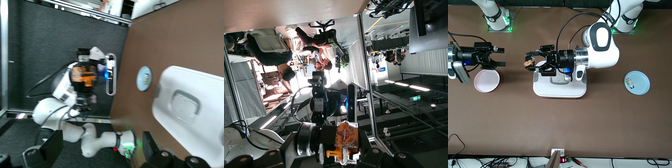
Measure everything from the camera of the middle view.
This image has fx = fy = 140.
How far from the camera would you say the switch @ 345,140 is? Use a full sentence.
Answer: Measured from the camera, the switch @ 345,140 is 137 mm away.
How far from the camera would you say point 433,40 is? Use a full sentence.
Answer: Measured from the camera, point 433,40 is 764 mm away.
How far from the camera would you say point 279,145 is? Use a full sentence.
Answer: Measured from the camera, point 279,145 is 513 mm away.
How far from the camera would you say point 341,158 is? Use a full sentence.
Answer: Measured from the camera, point 341,158 is 135 mm away.
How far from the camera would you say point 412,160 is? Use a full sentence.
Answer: Measured from the camera, point 412,160 is 97 mm away.
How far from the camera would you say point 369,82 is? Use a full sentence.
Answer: Measured from the camera, point 369,82 is 1198 mm away.
